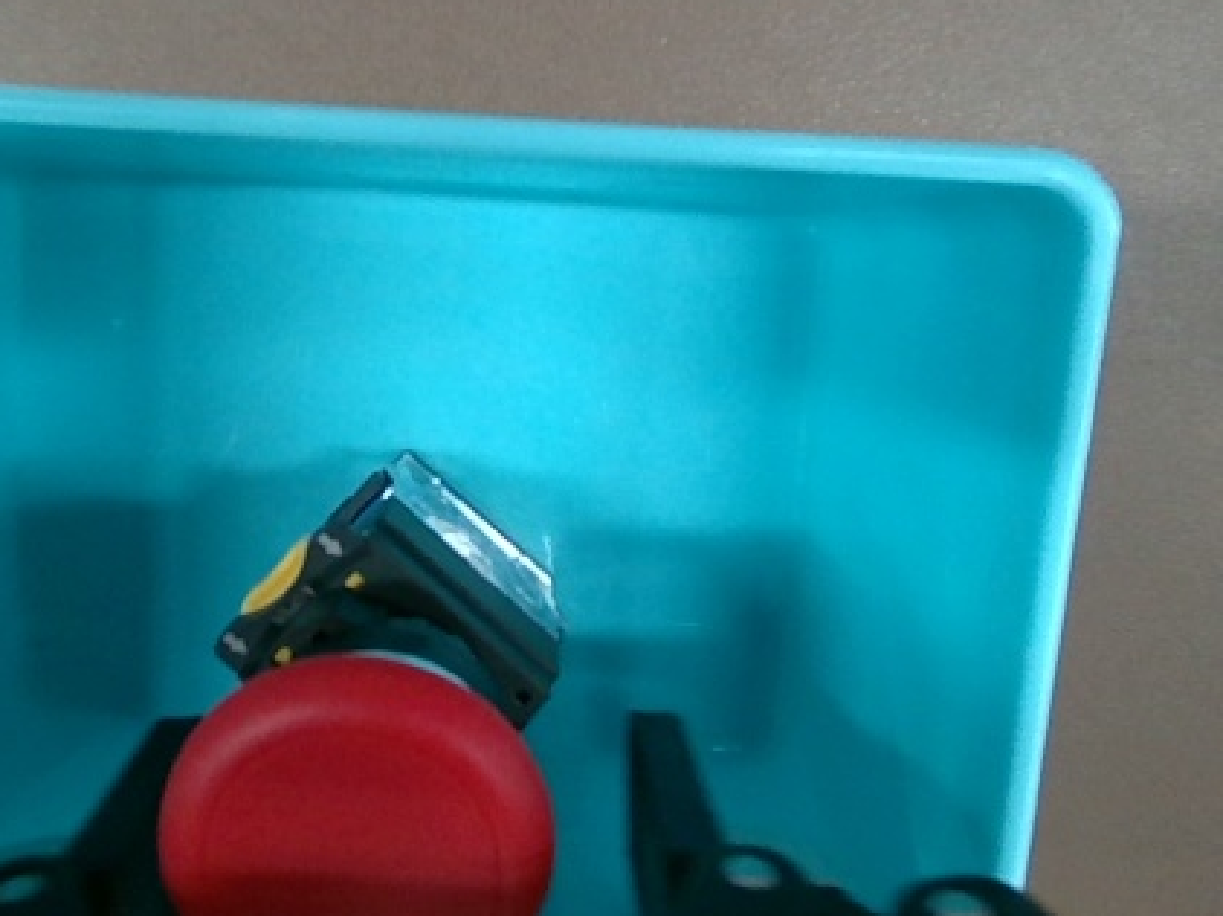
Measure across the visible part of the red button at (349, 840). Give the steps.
Physical span ≈ 3.7 cm
Edges: (160, 840), (552, 840)
Span in the image = 552 - 160 = 392 px
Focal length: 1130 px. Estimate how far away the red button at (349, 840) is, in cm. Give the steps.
Distance = focal length · physical span / span in the image = 1130 · 3.7 / 392 = 10.7 cm
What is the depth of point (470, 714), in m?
0.107
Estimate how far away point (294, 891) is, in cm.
10.6
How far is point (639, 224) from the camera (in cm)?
17.4
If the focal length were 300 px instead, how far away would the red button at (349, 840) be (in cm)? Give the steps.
Distance = focal length · physical span / span in the image = 300 · 3.7 / 392 = 2.8 cm
